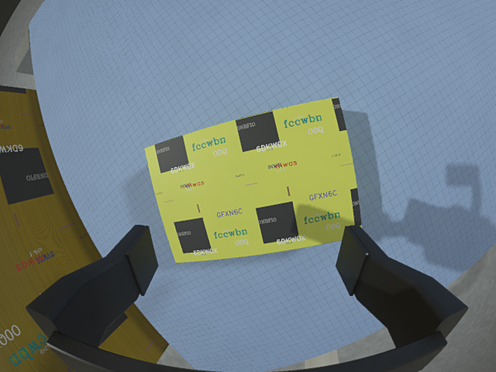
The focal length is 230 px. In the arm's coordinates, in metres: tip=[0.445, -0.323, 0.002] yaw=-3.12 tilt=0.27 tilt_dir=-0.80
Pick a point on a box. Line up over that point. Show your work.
Box: pixel (257, 184)
Going straight down, the gripper lands at: (266, 206)
Offset right in the picture ≈ -0.007 m
Offset up in the picture ≈ 0.018 m
Picture right, in the arm's axes = (cos(yaw), sin(yaw)) = (cos(-3.12), sin(-3.12)) = (-1.000, -0.022)
Picture up, in the arm's axes = (-sin(yaw), cos(yaw)) = (0.022, -1.000)
Move = offset right · picture right + offset up · picture up = -0.007 · (-1.000, -0.022) + 0.018 · (0.022, -1.000) = (0.007, -0.018) m
New position = tip + move = (0.445, -0.323) + (0.007, -0.018) = (0.452, -0.341) m
Length of the move = √(0.007² + (-0.018)²) = 0.019 m
Lined up before the move (within 0.02 m)? 0.019 < 0.02, so yes
